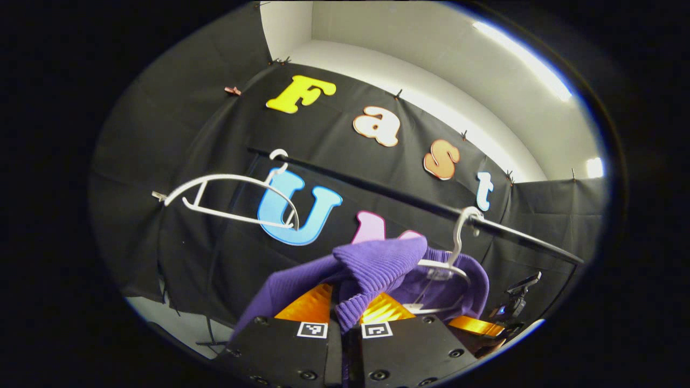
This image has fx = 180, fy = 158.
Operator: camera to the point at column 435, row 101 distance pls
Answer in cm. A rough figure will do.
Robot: 120
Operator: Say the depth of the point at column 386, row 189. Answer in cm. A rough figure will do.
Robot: 21
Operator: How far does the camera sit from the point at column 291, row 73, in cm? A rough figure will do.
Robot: 79
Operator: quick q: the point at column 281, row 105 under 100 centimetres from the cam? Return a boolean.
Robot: true
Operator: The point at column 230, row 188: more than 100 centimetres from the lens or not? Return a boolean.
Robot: false
